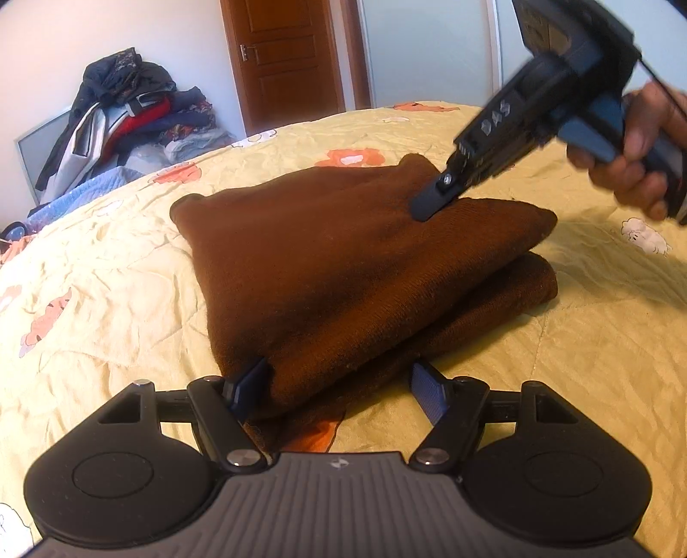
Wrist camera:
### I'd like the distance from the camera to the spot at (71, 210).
60.7 centimeters

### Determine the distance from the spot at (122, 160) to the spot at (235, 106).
98.4 centimeters

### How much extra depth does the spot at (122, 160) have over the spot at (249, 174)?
100.5 centimeters

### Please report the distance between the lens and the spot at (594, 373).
12.8 centimeters

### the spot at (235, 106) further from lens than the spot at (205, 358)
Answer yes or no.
yes

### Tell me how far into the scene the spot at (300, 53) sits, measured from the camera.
205.0 centimeters

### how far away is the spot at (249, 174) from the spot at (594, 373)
44.6 centimeters

